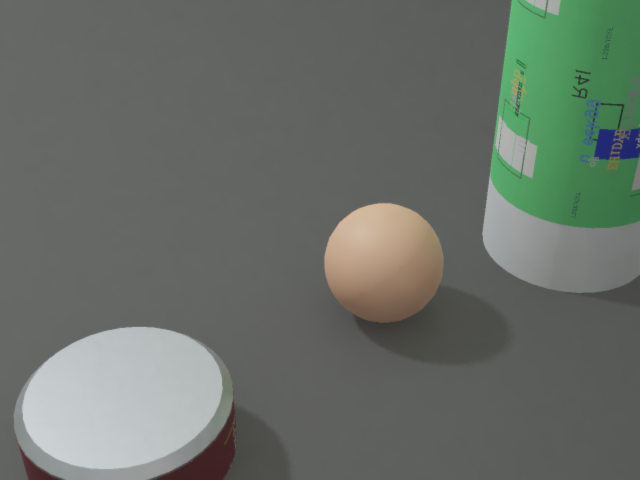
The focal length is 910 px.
Query: i need the depth for the ball at (383, 262)
Measure in meters.
Result: ~0.408 m
Query: between the spot at pixel (435, 429) and the spot at pixel (228, 165) which is further from camera
Result: the spot at pixel (228, 165)
Query: Estimate the distance from the camera to the can at (128, 410). Measure in meters.
Result: ~0.349 m
Query: What is the distance between the camera and the spot at pixel (82, 439), in meters?
Result: ~0.337 m
Query: What distance separates the spot at pixel (165, 479) from the camera, in meters?
Result: ~0.331 m
Query: How far back from the lens is the spot at pixel (470, 103), in meters?
Result: ~0.631 m
Query: Quick one: depth of the spot at pixel (263, 298), in meters?
Result: ~0.459 m
